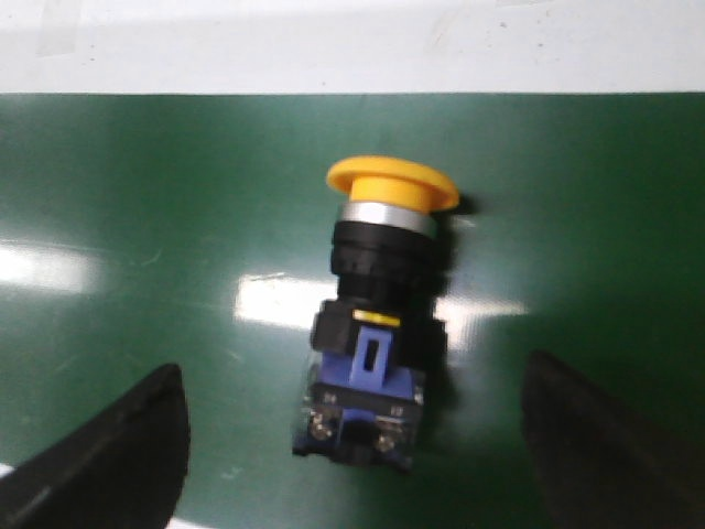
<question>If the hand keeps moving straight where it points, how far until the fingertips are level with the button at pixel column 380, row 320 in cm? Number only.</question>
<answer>2.8</answer>
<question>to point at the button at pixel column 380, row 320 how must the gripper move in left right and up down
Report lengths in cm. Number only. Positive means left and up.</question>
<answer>-0.5, 0.5</answer>
